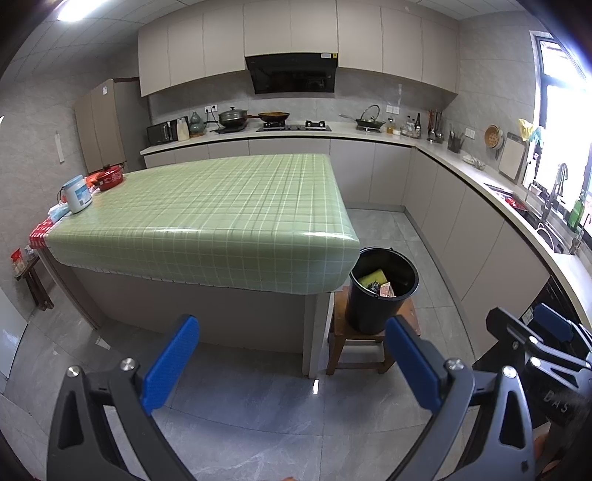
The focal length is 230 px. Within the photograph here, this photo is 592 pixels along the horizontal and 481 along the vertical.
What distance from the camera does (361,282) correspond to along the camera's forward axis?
2.645 ft

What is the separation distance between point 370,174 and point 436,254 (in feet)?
3.382

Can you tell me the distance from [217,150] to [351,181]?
1.412m

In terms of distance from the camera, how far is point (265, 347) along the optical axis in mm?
1150

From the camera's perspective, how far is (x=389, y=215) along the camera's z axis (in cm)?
226.4

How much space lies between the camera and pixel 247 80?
2.016 meters

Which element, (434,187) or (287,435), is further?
(434,187)

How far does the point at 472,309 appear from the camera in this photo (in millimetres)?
1072

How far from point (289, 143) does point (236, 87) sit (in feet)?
3.536

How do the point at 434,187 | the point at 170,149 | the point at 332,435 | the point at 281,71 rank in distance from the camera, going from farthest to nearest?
the point at 170,149, the point at 281,71, the point at 434,187, the point at 332,435

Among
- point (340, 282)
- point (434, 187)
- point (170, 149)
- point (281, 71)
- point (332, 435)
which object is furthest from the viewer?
point (170, 149)

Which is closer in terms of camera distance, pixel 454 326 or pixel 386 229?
pixel 454 326

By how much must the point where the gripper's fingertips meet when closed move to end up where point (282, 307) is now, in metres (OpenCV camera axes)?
(-0.023, 0.191, 0.769)

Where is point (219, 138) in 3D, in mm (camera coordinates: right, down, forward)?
(-694, -1151, 2005)

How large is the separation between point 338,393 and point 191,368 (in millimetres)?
807

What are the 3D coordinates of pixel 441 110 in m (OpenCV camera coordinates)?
(1.879, -1.737, 1.863)

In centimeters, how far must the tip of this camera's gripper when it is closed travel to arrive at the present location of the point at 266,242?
37.3

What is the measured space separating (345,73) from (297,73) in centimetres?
55.0

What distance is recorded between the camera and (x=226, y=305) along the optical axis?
942mm

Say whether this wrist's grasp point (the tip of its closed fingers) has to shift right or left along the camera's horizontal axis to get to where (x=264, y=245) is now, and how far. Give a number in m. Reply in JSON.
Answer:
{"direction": "left", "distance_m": 0.051}

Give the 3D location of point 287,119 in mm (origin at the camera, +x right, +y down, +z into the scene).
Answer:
(-6, -1549, 2306)

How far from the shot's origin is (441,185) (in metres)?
1.436

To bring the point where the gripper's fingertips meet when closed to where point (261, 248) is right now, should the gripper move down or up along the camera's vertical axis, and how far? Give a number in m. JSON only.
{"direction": "up", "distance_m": 0.043}

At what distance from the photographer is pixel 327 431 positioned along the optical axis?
80.6cm

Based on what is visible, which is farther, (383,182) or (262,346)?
(383,182)

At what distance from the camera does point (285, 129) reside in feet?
6.468

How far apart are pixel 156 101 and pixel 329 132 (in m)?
2.360
